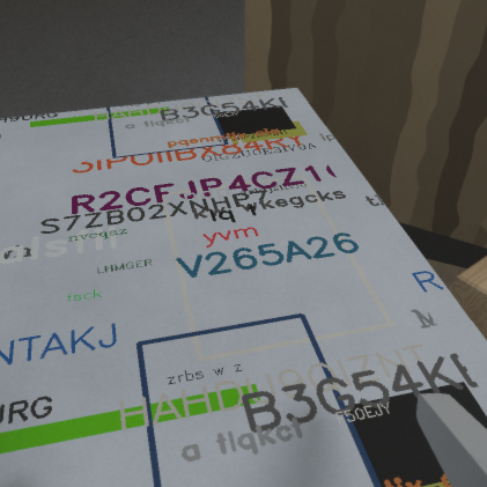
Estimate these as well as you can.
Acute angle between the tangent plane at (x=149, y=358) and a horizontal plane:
0 deg
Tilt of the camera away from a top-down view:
51 deg
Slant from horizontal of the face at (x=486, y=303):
89 deg
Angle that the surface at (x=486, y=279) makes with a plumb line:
90 deg
